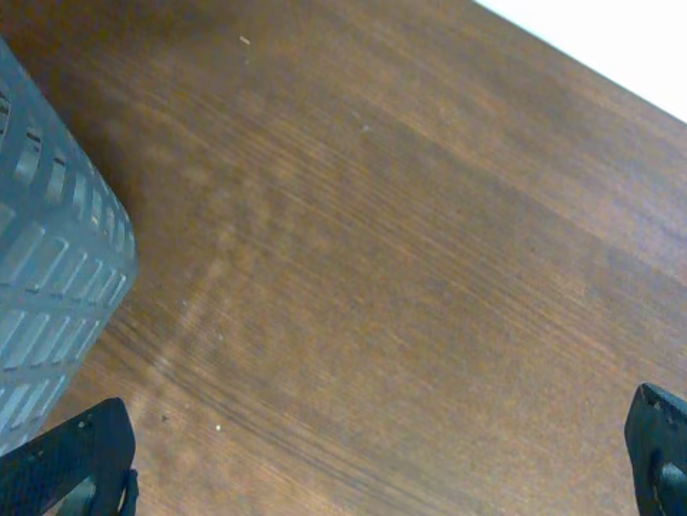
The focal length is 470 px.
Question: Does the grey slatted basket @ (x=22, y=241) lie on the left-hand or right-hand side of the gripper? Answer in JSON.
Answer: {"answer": "left"}

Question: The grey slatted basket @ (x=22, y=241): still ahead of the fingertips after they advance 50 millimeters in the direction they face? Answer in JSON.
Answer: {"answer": true}

